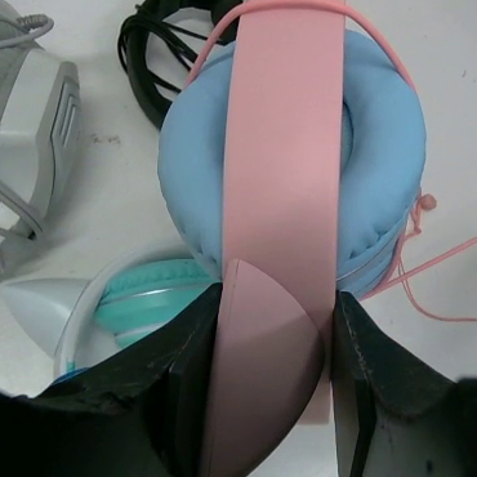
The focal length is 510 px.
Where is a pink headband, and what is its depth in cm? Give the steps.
Position in the image: (281, 123)
Opposite edges: (222, 210), (336, 219)
Size in the image = √((336 − 222)² + (219 − 210)²) = 114 px
Actual size ≈ 2.8 cm
Distance = focal length × actual size / size in the image = 510 × 2.8 / 114 = 12.5 cm
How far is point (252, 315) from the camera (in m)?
0.12
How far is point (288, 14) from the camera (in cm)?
12.9
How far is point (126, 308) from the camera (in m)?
0.31
